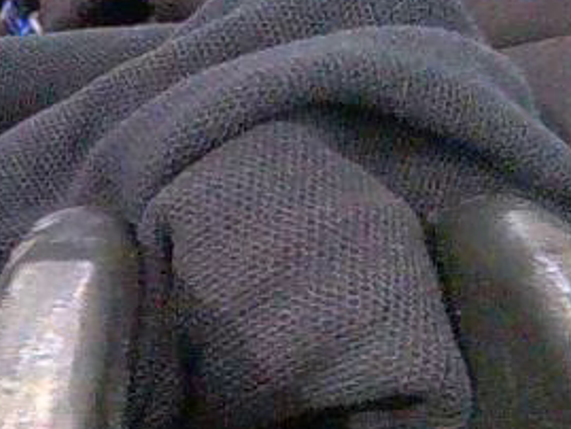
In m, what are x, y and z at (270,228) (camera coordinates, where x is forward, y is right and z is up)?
(0.085, -0.002, -0.001)

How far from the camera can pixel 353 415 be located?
8.3 cm

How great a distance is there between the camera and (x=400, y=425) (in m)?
0.08

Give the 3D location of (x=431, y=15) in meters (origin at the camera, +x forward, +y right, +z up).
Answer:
(0.116, 0.018, 0.026)

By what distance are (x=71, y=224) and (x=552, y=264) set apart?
0.05 m

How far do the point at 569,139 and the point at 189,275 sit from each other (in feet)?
0.23

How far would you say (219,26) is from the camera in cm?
10.9

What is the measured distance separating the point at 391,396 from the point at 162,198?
0.099 ft

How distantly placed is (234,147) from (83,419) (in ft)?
0.13

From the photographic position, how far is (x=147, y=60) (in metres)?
0.11

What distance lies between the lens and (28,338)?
0.07 metres

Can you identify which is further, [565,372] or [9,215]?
[9,215]

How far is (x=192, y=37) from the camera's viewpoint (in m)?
0.11

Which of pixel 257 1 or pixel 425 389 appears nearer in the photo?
pixel 425 389

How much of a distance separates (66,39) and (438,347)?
0.08 metres

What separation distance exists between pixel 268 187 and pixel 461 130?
0.075 ft

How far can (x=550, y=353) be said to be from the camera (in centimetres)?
7.1

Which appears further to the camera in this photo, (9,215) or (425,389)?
(9,215)

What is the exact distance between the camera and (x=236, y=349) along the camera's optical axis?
8.2 cm

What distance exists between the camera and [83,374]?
6.3 cm

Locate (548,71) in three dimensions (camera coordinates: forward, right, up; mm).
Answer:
(138, 39, 22)
